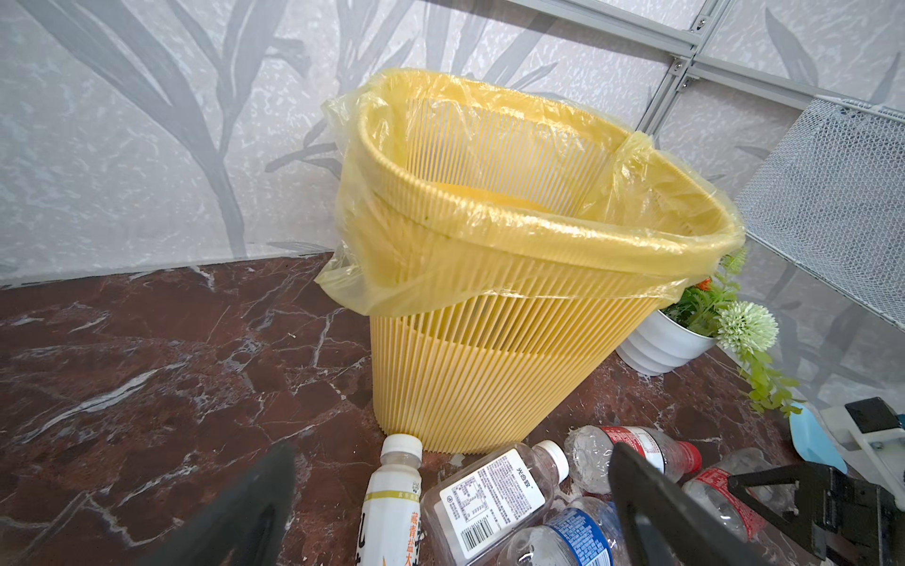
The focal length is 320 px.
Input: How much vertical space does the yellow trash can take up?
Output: 0.30 m
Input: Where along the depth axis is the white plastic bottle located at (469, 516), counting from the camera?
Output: 0.28 m
